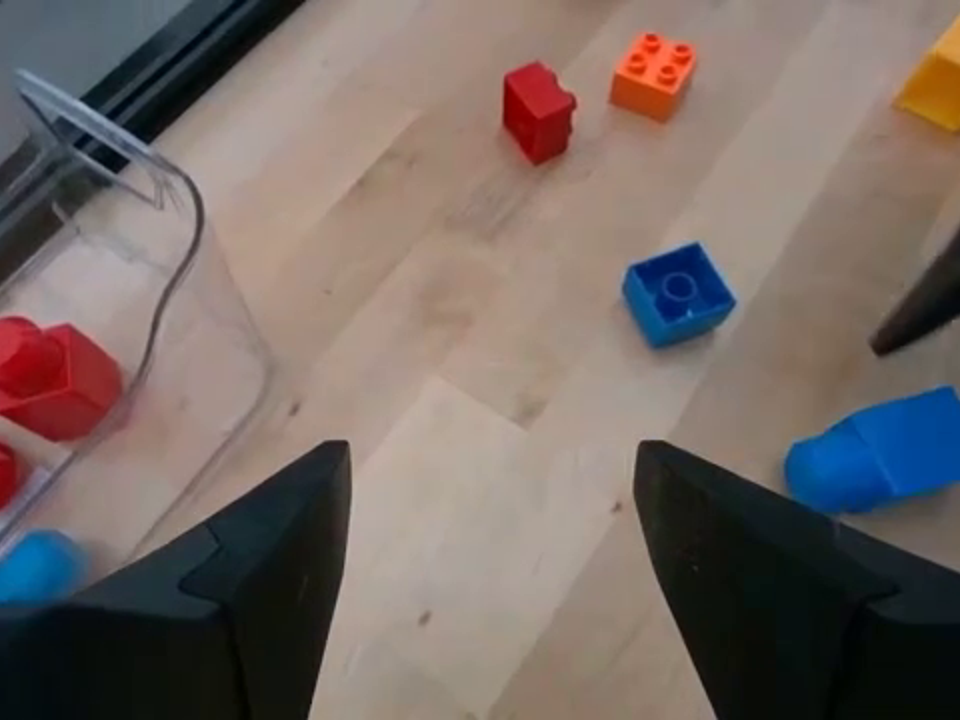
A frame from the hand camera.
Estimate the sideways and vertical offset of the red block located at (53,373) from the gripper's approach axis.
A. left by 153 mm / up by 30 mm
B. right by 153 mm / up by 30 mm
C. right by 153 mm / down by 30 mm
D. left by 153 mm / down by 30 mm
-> D
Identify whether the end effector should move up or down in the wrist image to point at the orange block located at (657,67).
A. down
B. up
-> B
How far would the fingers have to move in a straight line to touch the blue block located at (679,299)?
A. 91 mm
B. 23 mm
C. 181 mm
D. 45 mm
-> C
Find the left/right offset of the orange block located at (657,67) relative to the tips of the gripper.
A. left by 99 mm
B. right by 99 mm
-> B
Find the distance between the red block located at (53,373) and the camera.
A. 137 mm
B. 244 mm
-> B
